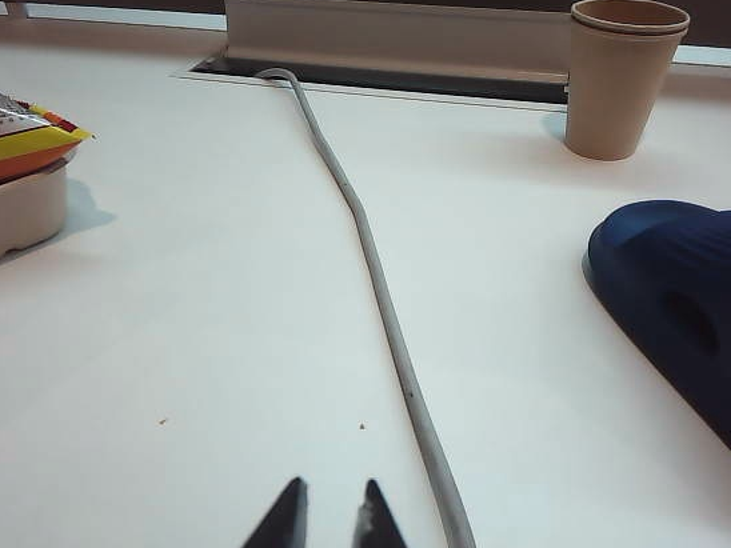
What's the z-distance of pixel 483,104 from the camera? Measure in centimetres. 54.5 centimetres
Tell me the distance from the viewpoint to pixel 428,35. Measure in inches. 24.4 inches
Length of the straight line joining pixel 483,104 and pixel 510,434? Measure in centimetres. 36.8 centimetres
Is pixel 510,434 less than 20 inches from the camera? yes
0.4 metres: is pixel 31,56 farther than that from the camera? yes
